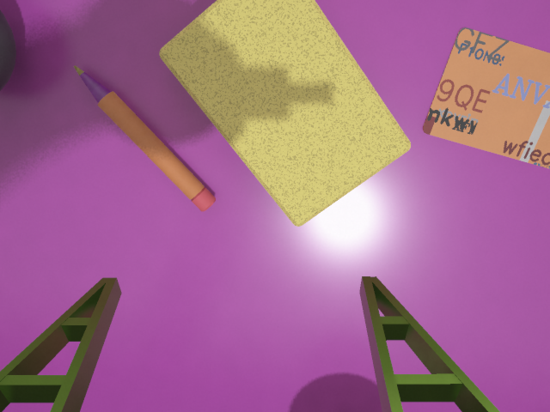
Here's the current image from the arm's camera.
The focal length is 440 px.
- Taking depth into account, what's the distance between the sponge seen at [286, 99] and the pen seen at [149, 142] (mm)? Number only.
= 75
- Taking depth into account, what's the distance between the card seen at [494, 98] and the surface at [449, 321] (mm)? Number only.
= 132
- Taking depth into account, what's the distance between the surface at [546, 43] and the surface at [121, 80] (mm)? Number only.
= 214
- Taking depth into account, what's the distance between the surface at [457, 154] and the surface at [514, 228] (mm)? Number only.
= 56
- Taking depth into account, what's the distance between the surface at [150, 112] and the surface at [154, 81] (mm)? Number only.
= 16
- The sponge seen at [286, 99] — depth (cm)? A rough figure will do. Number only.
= 20
